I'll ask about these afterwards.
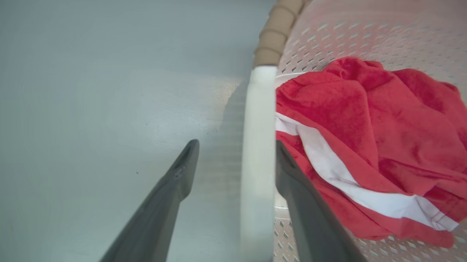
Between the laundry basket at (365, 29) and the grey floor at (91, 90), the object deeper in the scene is the grey floor.
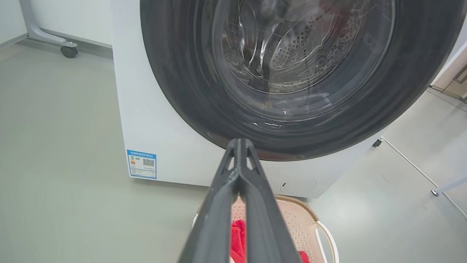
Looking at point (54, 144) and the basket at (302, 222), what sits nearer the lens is the basket at (302, 222).
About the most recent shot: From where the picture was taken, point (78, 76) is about 33 inches away.
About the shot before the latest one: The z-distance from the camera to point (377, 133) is 6 inches.
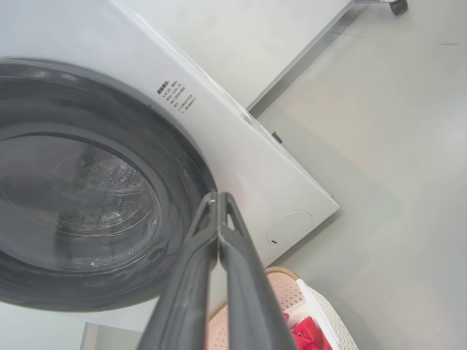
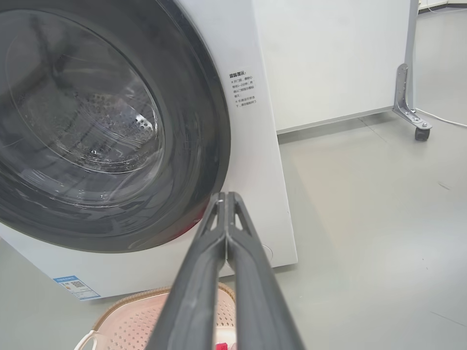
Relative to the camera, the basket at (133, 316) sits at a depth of 18 inches.
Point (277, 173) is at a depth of 17 inches.
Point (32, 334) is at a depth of 25 inches.
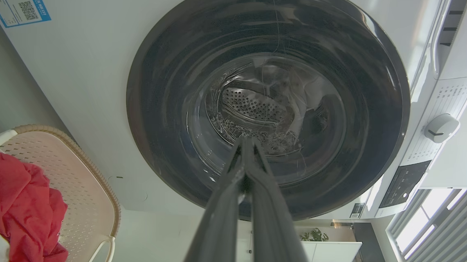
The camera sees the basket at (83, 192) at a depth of 17 inches.
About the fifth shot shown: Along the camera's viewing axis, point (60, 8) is 13 inches out.
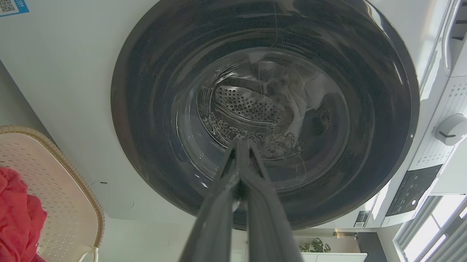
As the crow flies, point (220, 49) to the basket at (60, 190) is 15 inches.
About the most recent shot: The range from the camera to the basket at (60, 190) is 16 inches.
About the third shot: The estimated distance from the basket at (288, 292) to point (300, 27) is 35 inches.
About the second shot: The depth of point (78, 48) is 40 inches.
